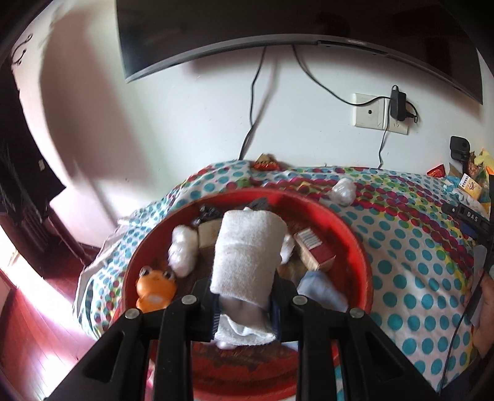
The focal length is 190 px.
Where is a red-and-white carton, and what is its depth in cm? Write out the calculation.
Pixel: (315, 250)
Opposite edges: (300, 259), (323, 243)
Size in the image = √((323 - 300)² + (259 - 243)²) = 28 px
True size ≈ 3.7 cm
Depth = focal length × true size / size in the image = 190 × 3.7 / 28 = 25.1 cm
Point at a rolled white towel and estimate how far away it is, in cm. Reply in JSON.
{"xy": [247, 258], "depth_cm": 9.3}
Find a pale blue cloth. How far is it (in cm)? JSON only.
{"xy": [323, 291], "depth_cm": 17.4}
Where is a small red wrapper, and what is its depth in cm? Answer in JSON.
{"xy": [265, 163], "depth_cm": 46.4}
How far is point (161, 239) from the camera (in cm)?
29.9
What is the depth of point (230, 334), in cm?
9.0
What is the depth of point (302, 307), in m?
0.07
